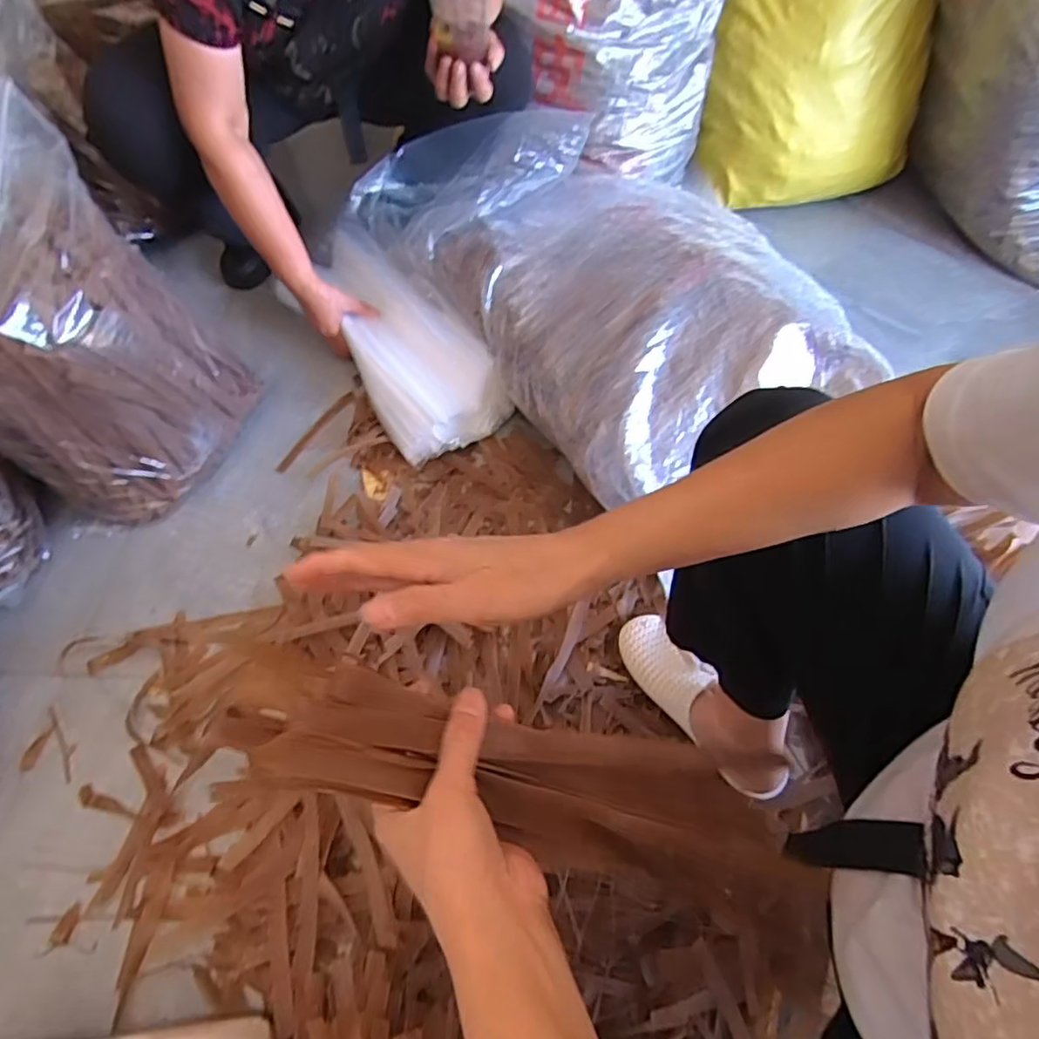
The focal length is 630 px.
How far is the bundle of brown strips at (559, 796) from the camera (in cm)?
35.7
